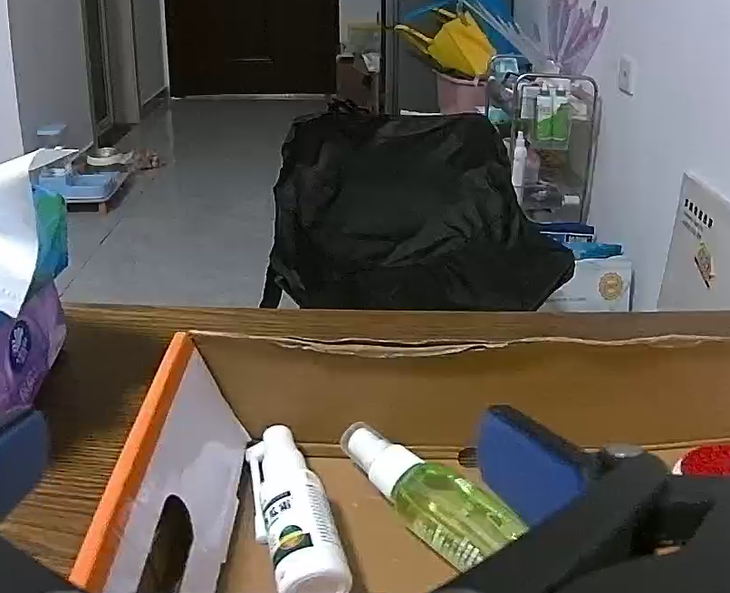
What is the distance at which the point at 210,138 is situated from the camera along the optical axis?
3499mm

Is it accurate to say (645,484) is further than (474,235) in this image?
No

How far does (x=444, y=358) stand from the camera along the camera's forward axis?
1.014ft

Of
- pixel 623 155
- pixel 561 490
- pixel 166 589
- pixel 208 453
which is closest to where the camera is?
pixel 561 490

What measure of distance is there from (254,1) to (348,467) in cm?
438.5

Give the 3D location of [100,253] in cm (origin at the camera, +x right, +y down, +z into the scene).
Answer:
(-90.6, -14.1, 221.0)

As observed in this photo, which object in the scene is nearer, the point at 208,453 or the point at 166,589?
the point at 166,589

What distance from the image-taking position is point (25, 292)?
292mm

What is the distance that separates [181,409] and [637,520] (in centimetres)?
21.4

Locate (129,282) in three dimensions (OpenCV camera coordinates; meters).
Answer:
(-0.744, -0.041, 2.057)

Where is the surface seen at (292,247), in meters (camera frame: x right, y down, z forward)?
(-0.133, -0.090, 1.238)

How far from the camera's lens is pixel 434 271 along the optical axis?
1.382 meters

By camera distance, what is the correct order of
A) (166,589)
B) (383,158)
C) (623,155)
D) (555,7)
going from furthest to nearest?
(555,7)
(623,155)
(383,158)
(166,589)

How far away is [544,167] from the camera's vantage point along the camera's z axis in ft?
6.141

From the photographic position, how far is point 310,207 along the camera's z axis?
4.393ft

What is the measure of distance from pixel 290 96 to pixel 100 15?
1.503m

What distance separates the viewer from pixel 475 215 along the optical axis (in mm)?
1397

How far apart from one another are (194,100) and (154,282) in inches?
101.03

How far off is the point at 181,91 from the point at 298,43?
88.0 centimetres

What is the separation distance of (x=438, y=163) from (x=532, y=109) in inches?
20.66

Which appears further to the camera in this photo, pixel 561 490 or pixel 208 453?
pixel 208 453

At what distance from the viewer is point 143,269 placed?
2130 millimetres

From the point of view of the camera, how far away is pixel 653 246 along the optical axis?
1.494 m
